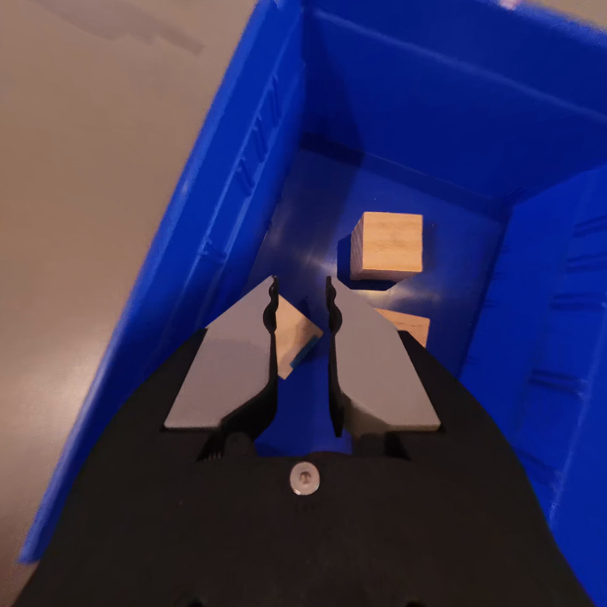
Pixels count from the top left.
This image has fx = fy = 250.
**Question:** What depth does the camera see point [207, 137] at?
A. 10 cm B. 19 cm C. 6 cm
**Answer:** A.

**Question:** What depth does the camera see point [162, 338] at?
A. 12 cm B. 6 cm C. 9 cm D. 4 cm
**Answer:** A.

**Question:** What depth does the camera see point [61, 15] at?
A. 94 cm B. 45 cm C. 21 cm
**Answer:** C.

